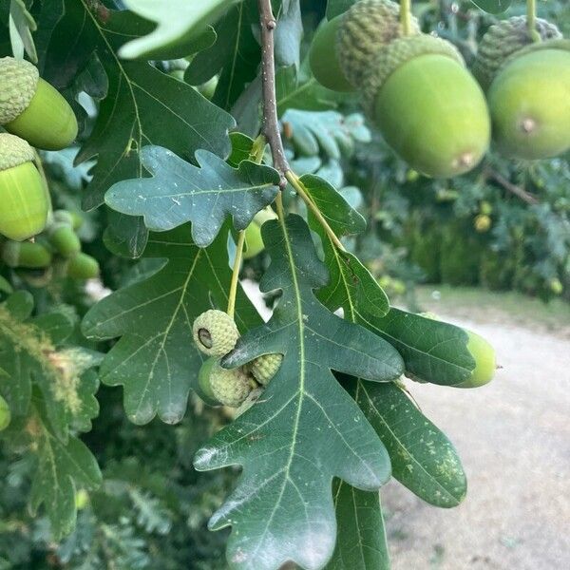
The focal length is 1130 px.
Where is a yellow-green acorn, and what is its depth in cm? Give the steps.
Position in the image: (428, 104)
Endpoints: (390, 42), (466, 171)
Apparent span = √((466 - 390)² + (171 - 42)²) = 150 px
Actual span ≈ 2.6 cm
Distance = focal length × actual span / apparent span = 1130 × 2.6 / 150 = 19.6 cm
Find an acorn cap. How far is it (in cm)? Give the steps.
Position in the image: (401, 58)
Endpoints: (364, 84), (446, 40)
Apparent span = √((446 - 364)² + (84 - 40)²) = 93 px
Actual span ≈ 1.7 cm
Distance = focal length × actual span / apparent span = 1130 × 1.7 / 93 = 20.7 cm
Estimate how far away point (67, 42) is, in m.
0.260
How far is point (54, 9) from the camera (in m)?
0.259
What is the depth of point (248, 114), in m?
0.279
